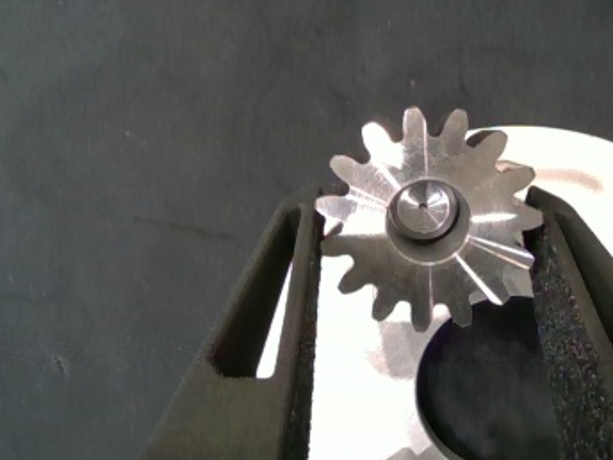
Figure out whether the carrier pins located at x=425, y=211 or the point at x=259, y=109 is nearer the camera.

carrier pins located at x=425, y=211

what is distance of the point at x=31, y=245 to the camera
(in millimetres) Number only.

181

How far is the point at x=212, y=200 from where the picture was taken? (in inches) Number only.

6.6

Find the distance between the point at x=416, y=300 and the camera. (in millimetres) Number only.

108

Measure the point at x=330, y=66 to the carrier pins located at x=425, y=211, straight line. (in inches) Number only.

2.6

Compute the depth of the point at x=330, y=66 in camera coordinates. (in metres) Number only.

0.158

